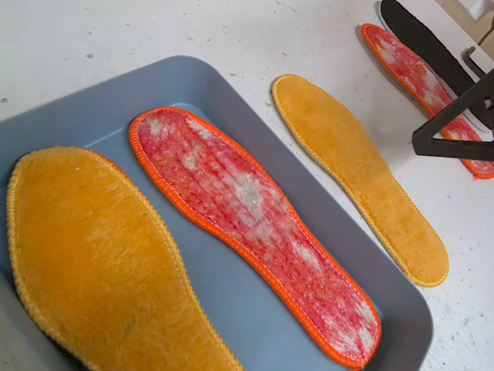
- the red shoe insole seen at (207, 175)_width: 0.055 metres
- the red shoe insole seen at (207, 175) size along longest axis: 0.237 metres
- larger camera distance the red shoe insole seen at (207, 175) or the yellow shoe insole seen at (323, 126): The yellow shoe insole
